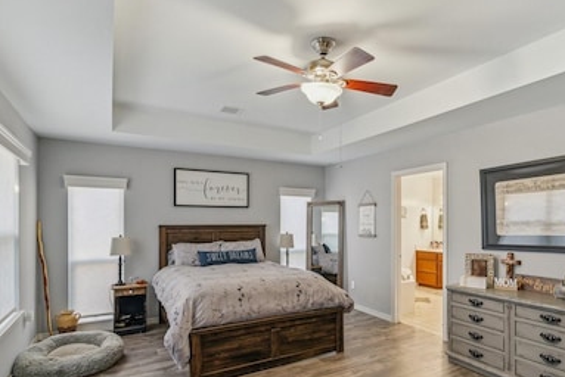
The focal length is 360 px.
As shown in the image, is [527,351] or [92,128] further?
[92,128]

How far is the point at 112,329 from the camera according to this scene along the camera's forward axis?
4.79m

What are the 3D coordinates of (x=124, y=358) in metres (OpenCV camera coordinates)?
(-1.61, 1.80, 3.75)

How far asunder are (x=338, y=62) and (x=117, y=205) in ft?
13.1

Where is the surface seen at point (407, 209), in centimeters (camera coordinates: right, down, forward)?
(266, 47, 721)

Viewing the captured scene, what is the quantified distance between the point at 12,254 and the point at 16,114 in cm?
134

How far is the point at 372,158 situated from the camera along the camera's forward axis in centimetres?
546

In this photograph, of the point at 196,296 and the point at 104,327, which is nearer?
the point at 196,296

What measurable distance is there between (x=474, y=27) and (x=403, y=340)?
334 centimetres

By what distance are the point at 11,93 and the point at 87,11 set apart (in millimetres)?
1798

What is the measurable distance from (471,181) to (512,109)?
2.96ft

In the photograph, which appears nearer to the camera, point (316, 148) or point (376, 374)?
point (376, 374)

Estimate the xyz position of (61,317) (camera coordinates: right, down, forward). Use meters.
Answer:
(-2.62, 1.59, 4.48)

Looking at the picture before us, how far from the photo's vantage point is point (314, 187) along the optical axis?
661 cm

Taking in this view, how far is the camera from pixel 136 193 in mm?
5348

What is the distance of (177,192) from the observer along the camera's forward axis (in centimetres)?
557

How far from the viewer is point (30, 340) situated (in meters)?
4.06

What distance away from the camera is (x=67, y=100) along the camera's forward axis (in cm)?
353

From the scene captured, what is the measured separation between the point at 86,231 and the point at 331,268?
12.2ft

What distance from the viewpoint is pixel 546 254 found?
3.02 meters

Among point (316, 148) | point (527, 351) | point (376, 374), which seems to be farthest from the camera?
point (316, 148)

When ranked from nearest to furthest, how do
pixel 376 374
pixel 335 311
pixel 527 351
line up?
pixel 527 351 < pixel 376 374 < pixel 335 311

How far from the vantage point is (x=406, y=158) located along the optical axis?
4.77 m
